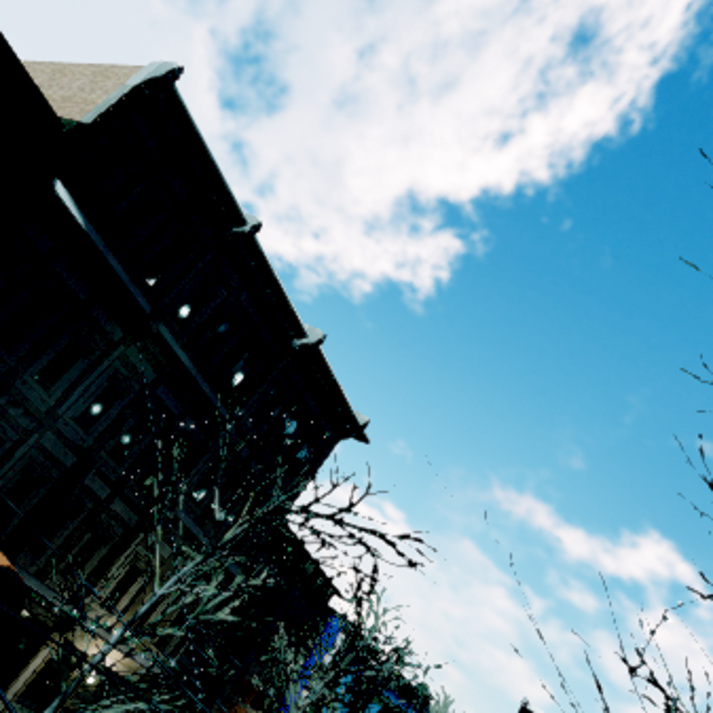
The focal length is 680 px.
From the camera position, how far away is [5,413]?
1531 cm

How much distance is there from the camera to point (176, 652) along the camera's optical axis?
74.2 ft

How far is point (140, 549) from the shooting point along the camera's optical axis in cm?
2013

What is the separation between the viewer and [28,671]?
18121 mm

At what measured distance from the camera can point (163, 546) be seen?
20.7m

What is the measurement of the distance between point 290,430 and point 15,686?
10.8 meters

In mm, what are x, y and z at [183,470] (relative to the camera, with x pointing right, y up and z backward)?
(-5383, -3324, -20514)

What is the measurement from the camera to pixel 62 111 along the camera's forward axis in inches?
618

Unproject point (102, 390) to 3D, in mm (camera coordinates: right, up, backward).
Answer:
(-6849, -833, -17532)

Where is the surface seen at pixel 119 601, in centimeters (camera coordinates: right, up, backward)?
(-706, -701, -2008)

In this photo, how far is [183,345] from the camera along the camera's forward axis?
19106mm

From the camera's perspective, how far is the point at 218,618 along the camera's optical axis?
16.6 metres

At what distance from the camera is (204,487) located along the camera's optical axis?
21456 millimetres
